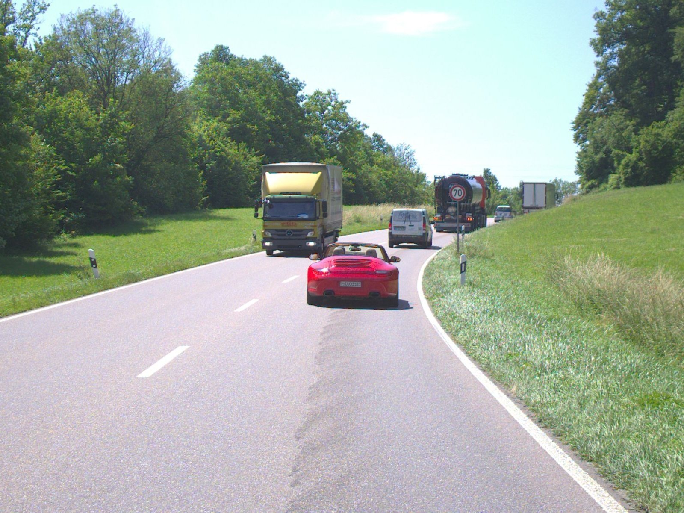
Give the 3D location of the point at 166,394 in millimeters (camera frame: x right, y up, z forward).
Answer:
(-1652, -1292, 13809)

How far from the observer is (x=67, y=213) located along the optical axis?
79.0 metres

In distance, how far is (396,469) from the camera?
9661 mm

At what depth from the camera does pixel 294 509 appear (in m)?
8.25

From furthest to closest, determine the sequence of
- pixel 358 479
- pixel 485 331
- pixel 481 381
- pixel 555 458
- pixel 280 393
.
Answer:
pixel 485 331 > pixel 481 381 > pixel 280 393 > pixel 555 458 > pixel 358 479

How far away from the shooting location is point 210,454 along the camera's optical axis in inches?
400

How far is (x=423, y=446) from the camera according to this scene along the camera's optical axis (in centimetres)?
1076

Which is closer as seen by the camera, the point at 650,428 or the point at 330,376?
the point at 650,428

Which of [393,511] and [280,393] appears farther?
[280,393]

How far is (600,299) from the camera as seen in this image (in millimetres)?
30221

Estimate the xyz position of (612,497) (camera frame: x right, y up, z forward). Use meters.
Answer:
(1.60, -1.42, 8.70)

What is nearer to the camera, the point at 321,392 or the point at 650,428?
the point at 650,428

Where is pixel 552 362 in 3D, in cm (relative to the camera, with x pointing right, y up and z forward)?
(225, -112, 1565)

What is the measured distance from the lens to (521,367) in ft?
52.7

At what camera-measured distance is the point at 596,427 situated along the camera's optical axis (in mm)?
11071

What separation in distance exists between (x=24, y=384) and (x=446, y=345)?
739 centimetres

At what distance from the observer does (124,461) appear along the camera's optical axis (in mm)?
9885

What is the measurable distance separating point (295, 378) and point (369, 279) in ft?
41.0

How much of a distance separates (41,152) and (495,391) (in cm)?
6221

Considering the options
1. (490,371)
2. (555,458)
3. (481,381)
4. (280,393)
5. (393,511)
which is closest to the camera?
(393,511)

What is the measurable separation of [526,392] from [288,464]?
4.95 metres

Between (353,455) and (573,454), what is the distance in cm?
159

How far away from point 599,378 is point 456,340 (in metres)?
7.36
